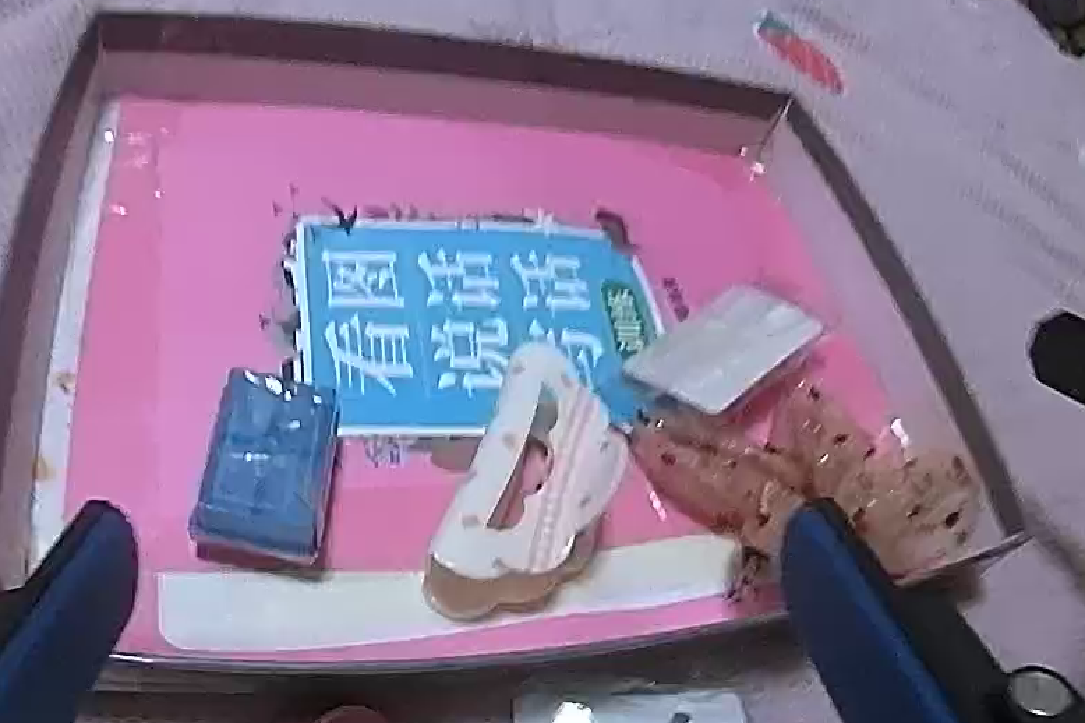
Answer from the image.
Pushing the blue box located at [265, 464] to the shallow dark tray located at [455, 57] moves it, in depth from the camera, farther
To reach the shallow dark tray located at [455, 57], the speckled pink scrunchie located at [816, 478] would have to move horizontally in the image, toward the left.
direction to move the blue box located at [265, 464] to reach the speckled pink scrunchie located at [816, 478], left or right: right
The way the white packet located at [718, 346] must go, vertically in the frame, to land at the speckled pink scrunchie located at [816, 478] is down.
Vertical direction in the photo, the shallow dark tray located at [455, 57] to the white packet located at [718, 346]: down.
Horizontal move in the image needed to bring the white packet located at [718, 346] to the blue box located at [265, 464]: left.
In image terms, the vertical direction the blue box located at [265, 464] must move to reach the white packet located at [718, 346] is up.
